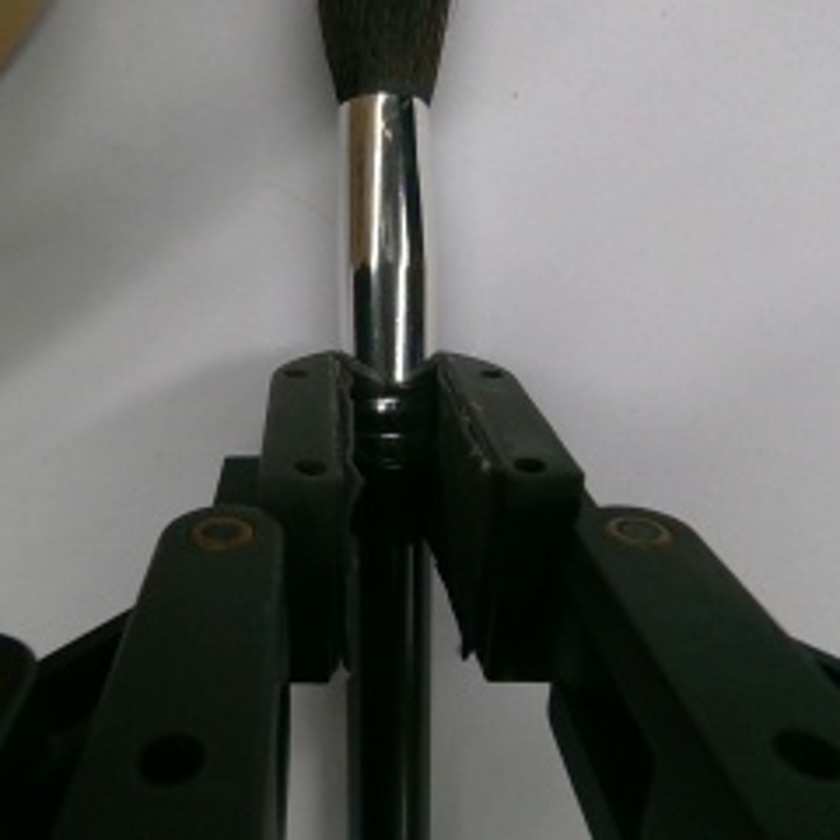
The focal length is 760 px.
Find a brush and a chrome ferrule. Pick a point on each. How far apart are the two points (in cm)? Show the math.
Brush: at (383, 36), depth ~ 8.5 cm
Chrome ferrule: at (383, 120), depth ~ 8.2 cm
Gap across the image ~ 1.1 cm
Depth gap = 8.5 - 8.2 = 0.3 cm
Straight-line distance = sqrt(gap across the image**2 + depth gap**2) = sqrt(1.1**2 + 0.3**2) = 1.1 cm
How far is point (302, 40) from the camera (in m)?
0.099
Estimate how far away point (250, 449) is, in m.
0.104
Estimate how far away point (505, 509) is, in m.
0.070
